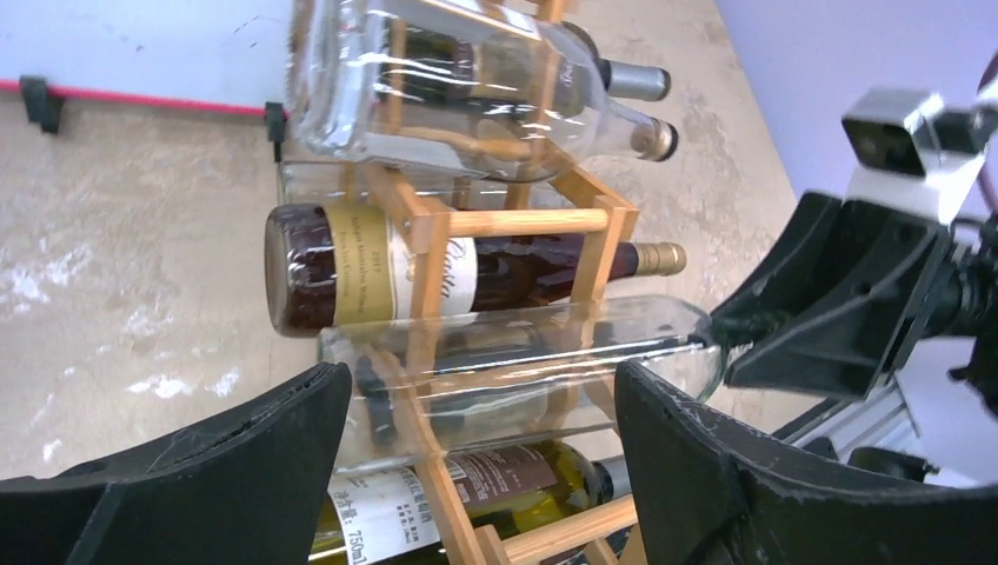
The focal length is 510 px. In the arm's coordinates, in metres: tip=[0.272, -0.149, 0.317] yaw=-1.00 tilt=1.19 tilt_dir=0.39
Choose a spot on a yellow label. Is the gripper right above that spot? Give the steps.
Yellow label: pixel (358, 223)
Going straight down, the gripper lands at: (416, 397)
Error right in the image ≈ -0.025 m
Error up in the image ≈ 0.092 m
Image right, in the arm's axes = (cos(yaw), sin(yaw)) = (cos(-1.00), sin(-1.00)) = (0.540, -0.841)
Image up, in the arm's axes = (-sin(yaw), cos(yaw)) = (0.841, 0.540)
Move = error right × image right + error up × image up = -0.025 × (0.540, -0.841) + 0.092 × (0.841, 0.540) = (0.064, 0.071) m
New position = tip + move = (0.272, -0.149) + (0.064, 0.071) = (0.336, -0.078) m
Distance to move = √(0.064² + 0.071²) = 0.096 m
Lined up (within 0.02 m)? 0.096 ≥ 0.02, so no
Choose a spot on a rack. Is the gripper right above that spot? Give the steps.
Rack: pixel (427, 223)
Going straight down, the gripper lands at: (416, 397)
Error right in the image ≈ -0.001 m
Error up in the image ≈ 0.077 m
Image right, in the arm's axes = (cos(yaw), sin(yaw)) = (cos(-1.00), sin(-1.00)) = (0.540, -0.841)
Image up, in the arm's axes = (-sin(yaw), cos(yaw)) = (0.841, 0.540)
Move = error right × image right + error up × image up = -0.001 × (0.540, -0.841) + 0.077 × (0.841, 0.540) = (0.064, 0.042) m
New position = tip + move = (0.272, -0.149) + (0.064, 0.042) = (0.336, -0.107) m
Distance to move = √(0.064² + 0.042²) = 0.077 m
Lined up (within 0.02 m)? 0.077 ≥ 0.02, so no
